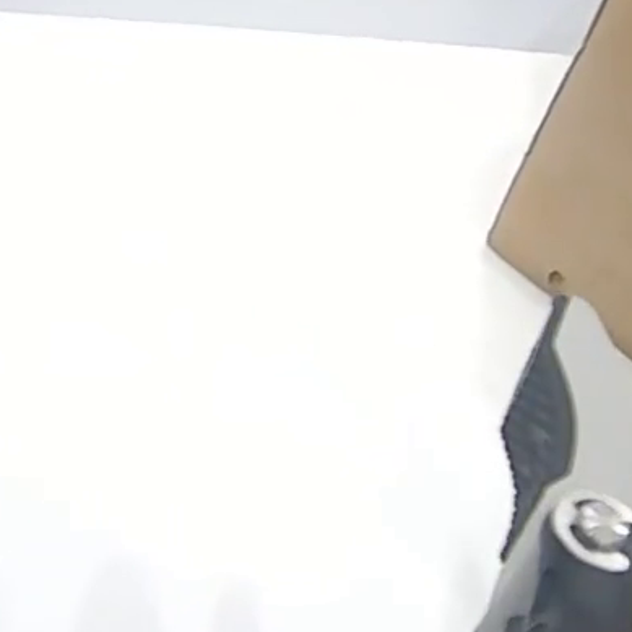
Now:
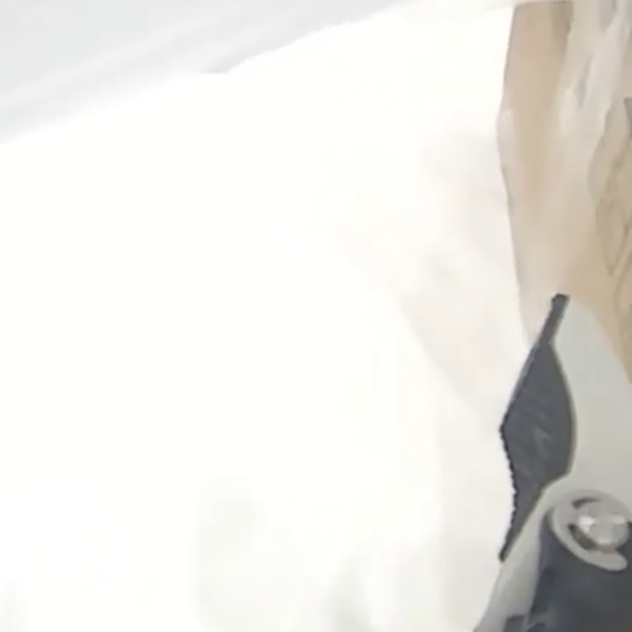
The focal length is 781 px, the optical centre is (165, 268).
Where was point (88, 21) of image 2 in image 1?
[251, 22]
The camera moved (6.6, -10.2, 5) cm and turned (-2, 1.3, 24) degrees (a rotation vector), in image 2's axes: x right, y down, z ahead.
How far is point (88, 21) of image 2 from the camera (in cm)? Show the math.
In image 1: (251, 22)
Lens distortion: small
Without the rotation = (251, 22) rotated by (2, -1.3, -24) degrees = (120, -18)
Parallax in y = -18 − 21 = -39 px
Pixels from centre = -18 − 268 = -286 px
Depth = (focal length × move down − pixels from centre × move ahead) ÷ parallax = (781 × (-10.2) − (-286) × 5) ÷ (-39) = (-7966.2 − (-1430)) ÷ (-39) = -6536.2 ÷ (-39) = 167.6 cm
